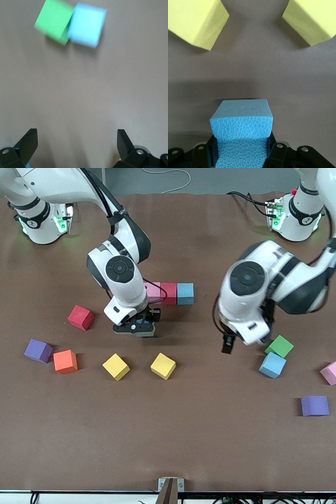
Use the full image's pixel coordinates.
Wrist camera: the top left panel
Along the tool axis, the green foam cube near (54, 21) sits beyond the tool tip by 5 inches.
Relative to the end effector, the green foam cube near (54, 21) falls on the left.
